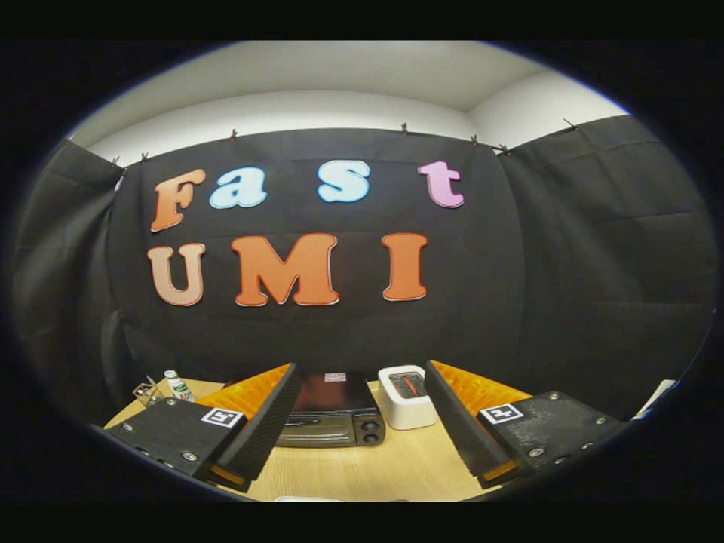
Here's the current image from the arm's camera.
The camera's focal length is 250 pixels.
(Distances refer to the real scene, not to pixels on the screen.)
Query: Please determine how far apart the spot at (538, 417) and the spot at (563, 256) are.
Result: 43.0 in
Query: how far is it the spot at (312, 169) to the spot at (259, 115)
Result: 26.0 in
Query: How far into the scene is the spot at (259, 115), counting from the camera?
Result: 40.5 in
Query: Using depth, how far is the spot at (507, 175) from the spot at (413, 284)?
Result: 33.5 in
